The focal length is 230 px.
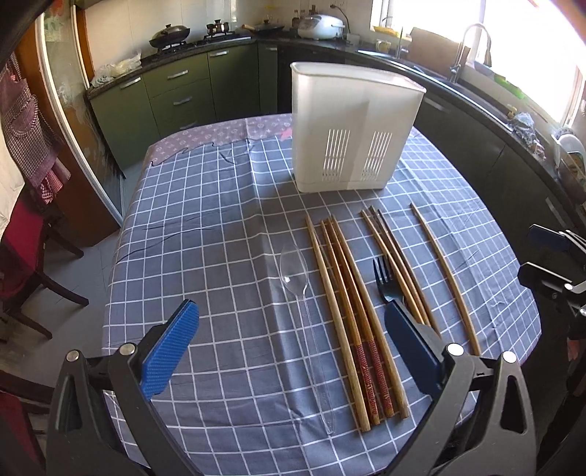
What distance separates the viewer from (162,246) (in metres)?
0.24

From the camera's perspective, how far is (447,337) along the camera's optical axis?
17.9 centimetres

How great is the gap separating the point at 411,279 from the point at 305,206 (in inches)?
5.97

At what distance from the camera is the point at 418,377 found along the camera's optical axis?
0.07m

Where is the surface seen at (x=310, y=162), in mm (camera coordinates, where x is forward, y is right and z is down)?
(244, 22, -87)

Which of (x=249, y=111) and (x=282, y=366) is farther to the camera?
(x=249, y=111)

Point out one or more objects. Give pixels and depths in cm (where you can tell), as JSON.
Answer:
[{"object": "table", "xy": [204, 220], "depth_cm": 25.9}, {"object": "black plastic fork", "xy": [385, 278], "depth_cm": 21.8}, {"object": "clear plastic spoon", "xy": [304, 314]}, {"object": "red chair", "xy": [21, 249]}, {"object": "white slotted utensil holder", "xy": [351, 131], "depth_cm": 21.1}]

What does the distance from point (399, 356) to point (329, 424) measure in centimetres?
9.0

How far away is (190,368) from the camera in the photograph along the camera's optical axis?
0.16 m

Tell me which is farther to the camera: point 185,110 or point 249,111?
point 249,111

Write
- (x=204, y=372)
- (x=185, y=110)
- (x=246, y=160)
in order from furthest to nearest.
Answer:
(x=185, y=110), (x=246, y=160), (x=204, y=372)

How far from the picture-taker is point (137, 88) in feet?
3.12

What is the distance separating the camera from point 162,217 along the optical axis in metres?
0.26

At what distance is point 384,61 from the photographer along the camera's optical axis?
671 millimetres

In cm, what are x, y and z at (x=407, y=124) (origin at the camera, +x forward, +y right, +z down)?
(20.4, 13.1, -13.0)

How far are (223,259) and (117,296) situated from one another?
14.0cm

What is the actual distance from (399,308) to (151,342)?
10.8cm

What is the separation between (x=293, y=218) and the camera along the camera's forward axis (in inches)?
10.33
